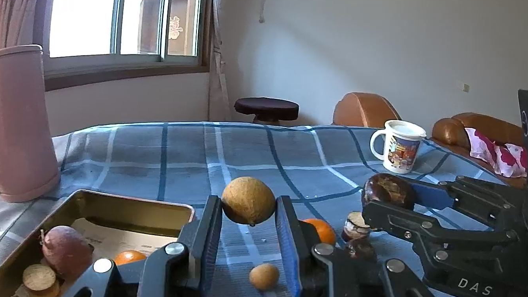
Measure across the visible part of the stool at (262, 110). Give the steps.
Actual size ≈ 59.1 cm
Opposite edges: (234, 107), (298, 114)
Apparent size = √((298 − 234)² + (114 − 107)²) = 64 px
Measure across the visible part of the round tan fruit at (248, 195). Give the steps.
Actual size ≈ 2.4 cm
Opposite edges: (243, 224), (252, 177)
Apparent size = √((252 − 243)² + (224 − 177)²) = 48 px
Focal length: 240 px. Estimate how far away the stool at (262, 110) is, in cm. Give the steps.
Distance = focal length × actual size ÷ apparent size = 240 × 59.1 ÷ 64 = 221.6 cm
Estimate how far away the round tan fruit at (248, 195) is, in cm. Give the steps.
Distance = focal length × actual size ÷ apparent size = 240 × 2.4 ÷ 48 = 12.0 cm
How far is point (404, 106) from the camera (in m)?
2.204
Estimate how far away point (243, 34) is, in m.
2.542
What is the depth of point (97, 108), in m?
1.168
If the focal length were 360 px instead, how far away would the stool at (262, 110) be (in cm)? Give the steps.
Distance = focal length × actual size ÷ apparent size = 360 × 59.1 ÷ 64 = 332.4 cm
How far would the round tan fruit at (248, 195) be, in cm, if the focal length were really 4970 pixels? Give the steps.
Distance = focal length × actual size ÷ apparent size = 4970 × 2.4 ÷ 48 = 248.5 cm
